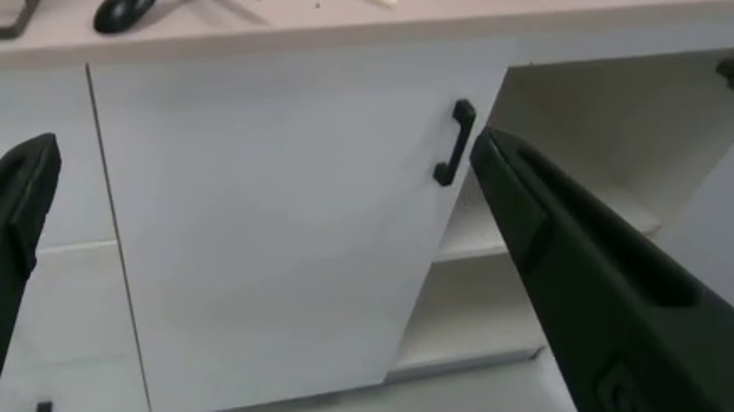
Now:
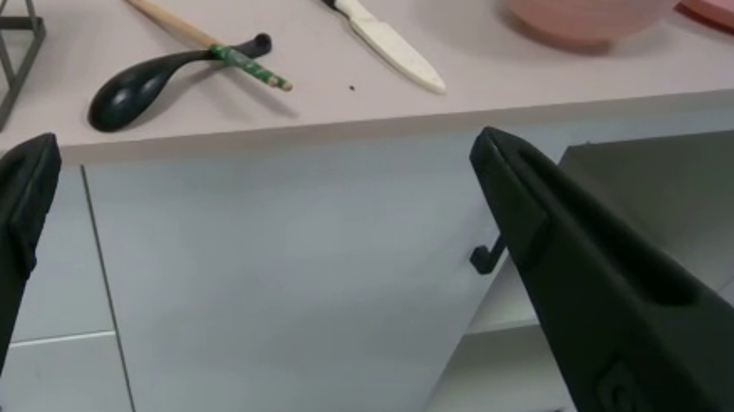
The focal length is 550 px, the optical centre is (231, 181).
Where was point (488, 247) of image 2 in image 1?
[446, 160]
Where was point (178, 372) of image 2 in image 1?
[174, 287]
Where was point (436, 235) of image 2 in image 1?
[400, 148]
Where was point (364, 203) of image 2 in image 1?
[333, 112]
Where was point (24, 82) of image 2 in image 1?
[38, 2]
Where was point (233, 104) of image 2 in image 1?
[215, 16]
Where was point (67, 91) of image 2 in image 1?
[75, 9]
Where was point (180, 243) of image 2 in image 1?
[173, 148]
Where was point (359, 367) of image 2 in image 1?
[340, 289]
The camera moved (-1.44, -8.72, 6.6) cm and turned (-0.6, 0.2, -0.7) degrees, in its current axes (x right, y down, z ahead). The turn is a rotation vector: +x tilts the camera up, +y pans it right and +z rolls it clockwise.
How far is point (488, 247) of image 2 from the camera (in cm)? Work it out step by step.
Same point in image 1: (446, 160)
Lens distortion: small
Without the rotation = (446, 160) rotated by (0.6, -0.2, 0.7) degrees = (444, 157)
Shift in y = 157 − 247 = -90 px
Pixels from centre = 157 − 181 = -24 px
Depth = (focal length × move down − pixels from centre × move ahead) ÷ shift = (550 × (-8.72) − (-24) × 6.6) ÷ (-90) = (-4796 − (-158.4)) ÷ (-90) = -4637.6 ÷ (-90) = 51.5 cm
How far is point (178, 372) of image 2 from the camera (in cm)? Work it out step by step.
Same point in image 1: (174, 287)
Lens distortion: small
Without the rotation = (174, 287) rotated by (0.6, -0.2, 0.7) degrees = (171, 280)
Shift in y = 280 − 372 = -92 px
Pixels from centre = 280 − 181 = 99 px
Depth = (focal length × move down − pixels from centre × move ahead) ÷ shift = (550 × (-8.72) − 99 × 6.6) ÷ (-92) = (-4796 − 653.4) ÷ (-92) = -5449.4 ÷ (-92) = 59.2 cm
